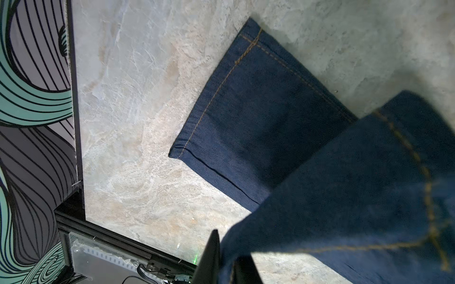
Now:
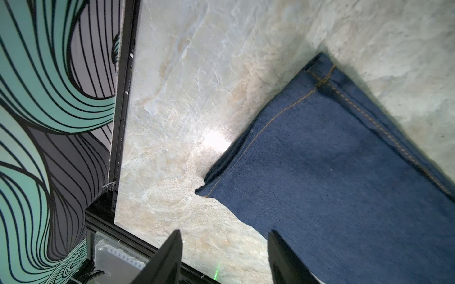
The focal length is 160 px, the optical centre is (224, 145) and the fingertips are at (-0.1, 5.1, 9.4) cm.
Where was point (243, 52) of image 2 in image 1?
[167, 31]
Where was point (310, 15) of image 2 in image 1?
out of view
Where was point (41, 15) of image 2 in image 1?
out of view
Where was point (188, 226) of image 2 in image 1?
[156, 210]
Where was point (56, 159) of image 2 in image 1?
[10, 153]
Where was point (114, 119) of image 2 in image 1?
[74, 113]
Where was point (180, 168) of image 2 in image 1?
[136, 151]
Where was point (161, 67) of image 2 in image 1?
[100, 51]
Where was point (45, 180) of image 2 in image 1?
[1, 175]
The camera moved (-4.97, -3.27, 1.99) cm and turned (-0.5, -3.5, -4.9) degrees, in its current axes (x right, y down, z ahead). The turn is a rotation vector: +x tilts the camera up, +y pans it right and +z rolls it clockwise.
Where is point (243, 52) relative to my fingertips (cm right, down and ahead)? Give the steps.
Match in image 1: (167, 31)
Lens distortion: small
Without the rotation = (167, 31) rotated by (0.5, 3.5, 4.9) degrees = (187, 27)
Parallax in x = 187 - 243 = -56 px
Pixels from centre = 187 - 224 = -37 px
Depth = (focal length · move right - pixels from centre · move ahead) / parallax = (160 · (-4.97) - (-37) · 1.99) / (-56) = (-795.2 - (-73.63)) / (-56) = -721.57 / (-56) = 12.9 cm
Right of the camera ≈ 1.6 cm
Down from the camera ≈ -7.1 cm
Offset = (right, down, depth) - fingertips = (1.6, -7.1, 12.9) - (-0.1, 5.1, 9.4) = (1.7, -12.2, 3.5) cm
Would closing now pinch that exact spot? no
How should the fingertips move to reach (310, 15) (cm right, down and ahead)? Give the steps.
Match in image 1: out of view, so can't triangulate
Depth ≈ 10.8 cm
Right of the camera ≈ 5.9 cm
Down from the camera ≈ -8.3 cm
Offset = (right, down, depth) - fingertips = (5.9, -8.3, 10.8) - (-0.1, 5.1, 9.4) = (6.0, -13.4, 1.4) cm
Would closing now pinch that exact spot? no
